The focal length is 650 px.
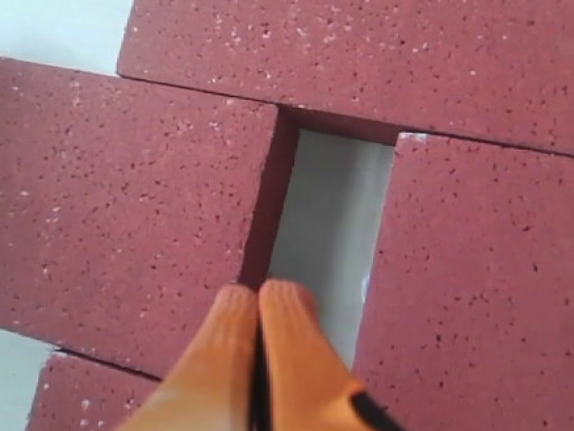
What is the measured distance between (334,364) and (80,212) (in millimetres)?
219

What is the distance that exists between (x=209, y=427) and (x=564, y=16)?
0.23 m

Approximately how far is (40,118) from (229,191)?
10.0cm

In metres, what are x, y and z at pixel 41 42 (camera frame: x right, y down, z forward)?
(-0.133, -0.093, 0.341)

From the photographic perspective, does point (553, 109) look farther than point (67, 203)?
No

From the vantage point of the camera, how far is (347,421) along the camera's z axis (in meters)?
0.08

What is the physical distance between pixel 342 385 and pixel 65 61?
29.9 centimetres

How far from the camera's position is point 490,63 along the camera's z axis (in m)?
0.25

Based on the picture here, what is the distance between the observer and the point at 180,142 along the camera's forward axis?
277 millimetres

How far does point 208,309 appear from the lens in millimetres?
267

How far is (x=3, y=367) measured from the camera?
334mm

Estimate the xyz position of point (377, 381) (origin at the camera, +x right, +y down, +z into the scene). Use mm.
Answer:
(33, 61, 249)

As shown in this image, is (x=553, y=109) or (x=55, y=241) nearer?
(x=553, y=109)

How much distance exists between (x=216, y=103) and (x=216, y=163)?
0.087 feet

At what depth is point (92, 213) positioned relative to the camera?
11.16 inches

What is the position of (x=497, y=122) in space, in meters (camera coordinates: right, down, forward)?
(0.079, -0.035, 0.247)

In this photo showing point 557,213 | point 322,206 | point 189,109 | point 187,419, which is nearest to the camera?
point 187,419

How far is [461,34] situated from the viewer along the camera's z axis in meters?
0.25

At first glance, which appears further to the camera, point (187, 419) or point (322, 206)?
point (322, 206)

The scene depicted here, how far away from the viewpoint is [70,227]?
28.5 centimetres

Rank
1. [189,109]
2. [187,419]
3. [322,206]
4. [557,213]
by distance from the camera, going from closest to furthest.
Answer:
[187,419]
[557,213]
[189,109]
[322,206]

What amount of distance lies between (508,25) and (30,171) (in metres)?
0.21

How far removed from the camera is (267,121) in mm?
268
